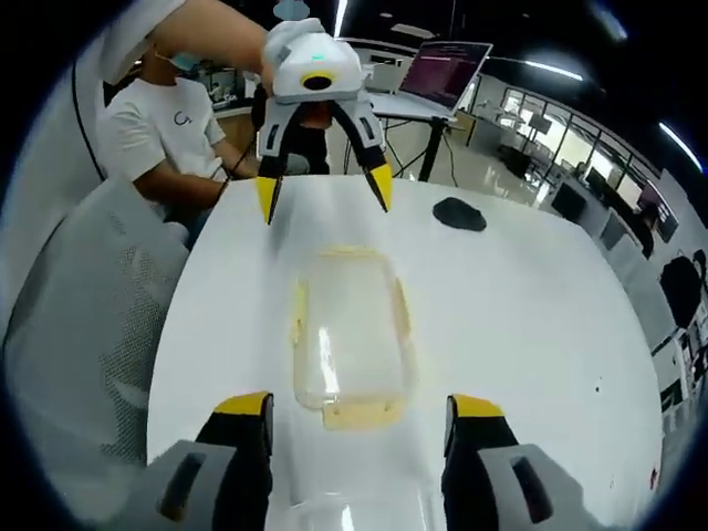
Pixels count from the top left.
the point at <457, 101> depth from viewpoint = 37 cm.
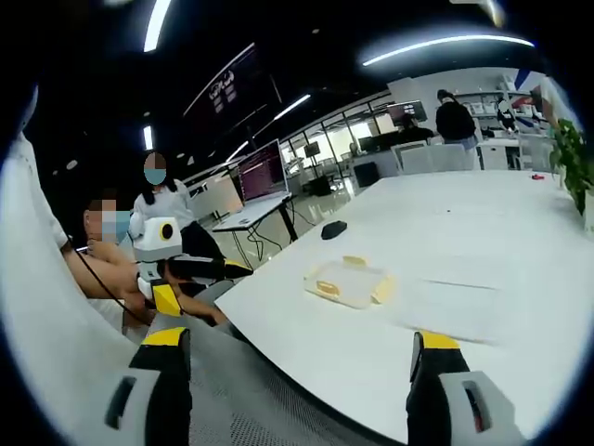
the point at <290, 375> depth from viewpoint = 24 cm.
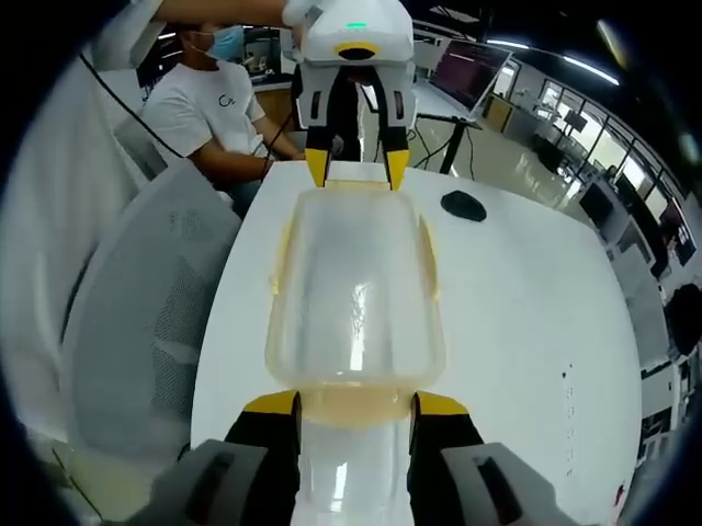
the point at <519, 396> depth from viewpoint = 25 cm.
